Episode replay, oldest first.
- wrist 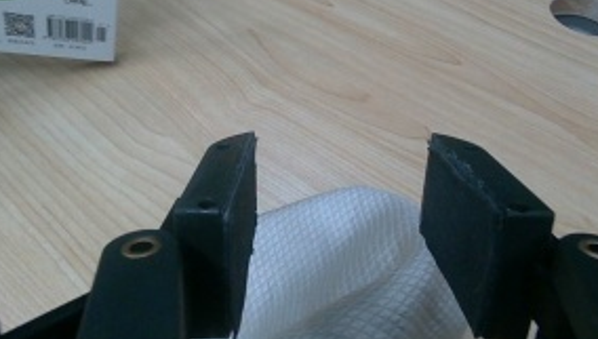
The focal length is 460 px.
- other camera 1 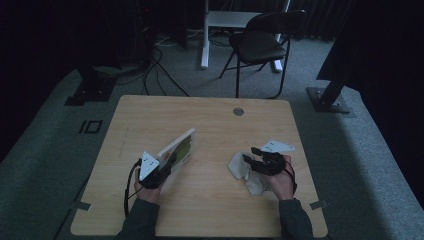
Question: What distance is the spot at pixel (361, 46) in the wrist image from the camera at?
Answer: 28.9 cm

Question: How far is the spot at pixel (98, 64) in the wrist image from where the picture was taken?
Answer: 28.3 cm

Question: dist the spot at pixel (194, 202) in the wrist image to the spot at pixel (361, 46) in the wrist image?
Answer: 23.6 cm

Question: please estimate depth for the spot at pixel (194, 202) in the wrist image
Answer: 7.5 cm

